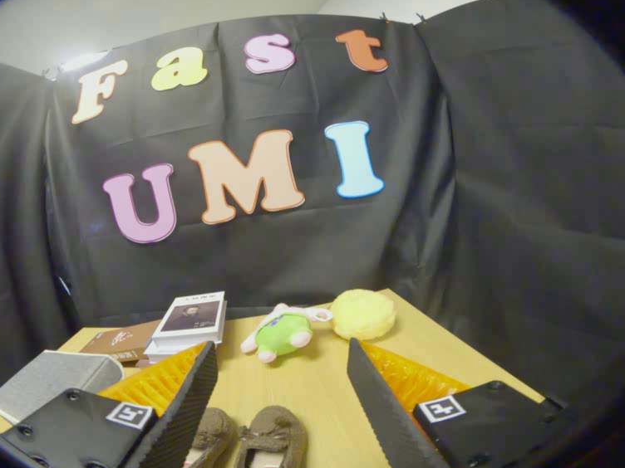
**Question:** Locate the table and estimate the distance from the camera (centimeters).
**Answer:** column 329, row 395, 43.1cm

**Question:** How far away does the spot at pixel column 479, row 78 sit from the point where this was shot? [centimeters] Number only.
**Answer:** 63.6

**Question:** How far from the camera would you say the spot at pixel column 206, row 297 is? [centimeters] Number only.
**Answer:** 75.8

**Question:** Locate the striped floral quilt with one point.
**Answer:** no striped floral quilt in this image

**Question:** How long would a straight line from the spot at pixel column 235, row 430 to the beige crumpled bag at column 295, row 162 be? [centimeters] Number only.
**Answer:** not in frame

